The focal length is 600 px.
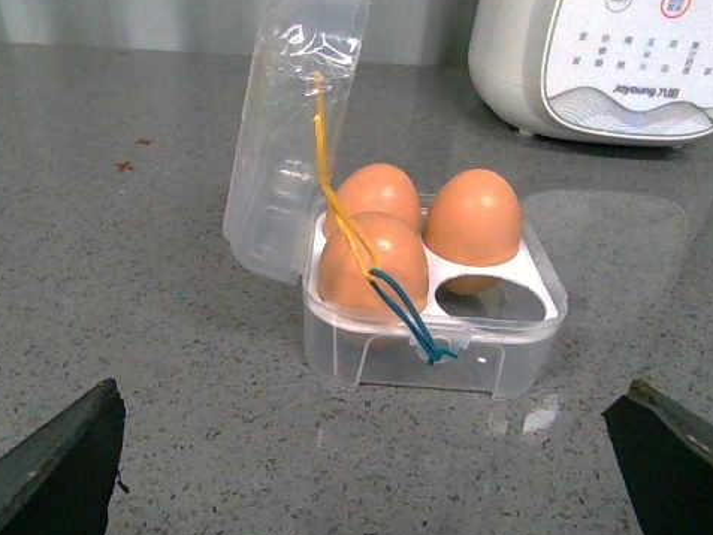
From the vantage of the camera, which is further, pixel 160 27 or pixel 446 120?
pixel 160 27

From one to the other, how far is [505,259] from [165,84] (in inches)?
16.92

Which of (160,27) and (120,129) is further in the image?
(160,27)

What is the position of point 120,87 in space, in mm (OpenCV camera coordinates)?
(-224, -171, 551)

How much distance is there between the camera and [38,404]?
208 mm

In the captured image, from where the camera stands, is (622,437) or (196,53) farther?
(196,53)

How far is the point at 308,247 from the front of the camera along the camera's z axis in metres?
0.22

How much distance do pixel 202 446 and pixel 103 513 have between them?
114 millimetres

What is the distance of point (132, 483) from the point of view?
0.18m

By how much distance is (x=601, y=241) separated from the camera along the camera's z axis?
0.36m

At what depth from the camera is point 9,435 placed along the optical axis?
0.20 meters

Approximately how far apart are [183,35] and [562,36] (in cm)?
43.9

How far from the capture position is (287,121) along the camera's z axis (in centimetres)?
18.1

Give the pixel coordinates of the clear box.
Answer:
(371, 357)

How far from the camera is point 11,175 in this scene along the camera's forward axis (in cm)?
36.6

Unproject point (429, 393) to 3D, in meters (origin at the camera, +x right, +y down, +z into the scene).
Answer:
(0.028, 0.049, 0.234)

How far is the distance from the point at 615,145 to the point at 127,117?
1.296 feet

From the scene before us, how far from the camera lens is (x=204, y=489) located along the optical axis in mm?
186
